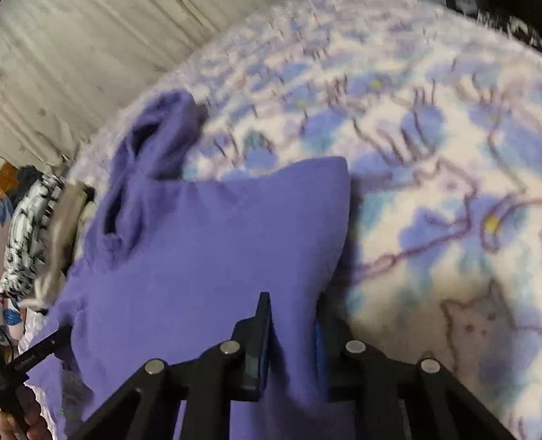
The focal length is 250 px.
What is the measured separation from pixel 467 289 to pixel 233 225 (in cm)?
15.1

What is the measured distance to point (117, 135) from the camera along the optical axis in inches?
25.37

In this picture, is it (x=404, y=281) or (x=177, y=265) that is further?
(x=177, y=265)

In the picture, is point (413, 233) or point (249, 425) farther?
point (413, 233)

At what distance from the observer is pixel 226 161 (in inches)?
9.89

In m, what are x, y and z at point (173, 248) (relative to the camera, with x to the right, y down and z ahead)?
(-0.081, 0.023, 0.195)

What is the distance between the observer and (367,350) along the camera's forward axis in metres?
0.07

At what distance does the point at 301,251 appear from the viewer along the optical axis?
0.13 m

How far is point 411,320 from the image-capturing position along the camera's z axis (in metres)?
0.10

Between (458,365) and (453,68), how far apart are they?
26.3 cm

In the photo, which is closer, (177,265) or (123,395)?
(123,395)

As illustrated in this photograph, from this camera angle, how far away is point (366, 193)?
157mm

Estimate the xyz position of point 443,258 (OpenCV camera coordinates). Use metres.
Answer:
(0.093, 0.020, 0.110)

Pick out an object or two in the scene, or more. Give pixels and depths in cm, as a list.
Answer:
- floral blanket [473,181]: 11.9 cm

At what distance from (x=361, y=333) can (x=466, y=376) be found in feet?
0.21

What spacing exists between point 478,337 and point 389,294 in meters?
0.06

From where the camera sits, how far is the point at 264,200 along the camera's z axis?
0.17 meters

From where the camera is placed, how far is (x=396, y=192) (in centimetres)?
14.5
